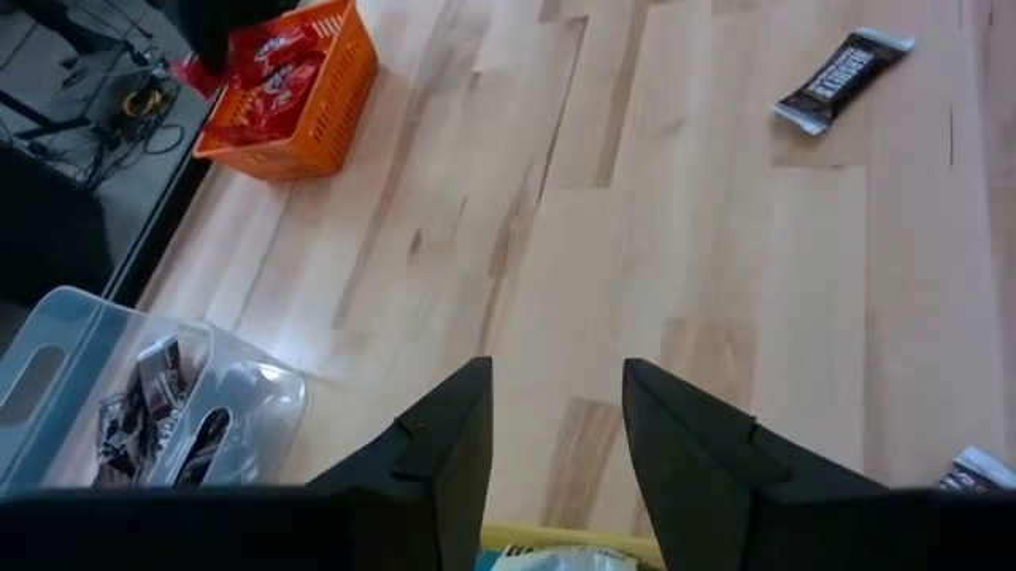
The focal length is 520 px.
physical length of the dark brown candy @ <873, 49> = 0.073m.
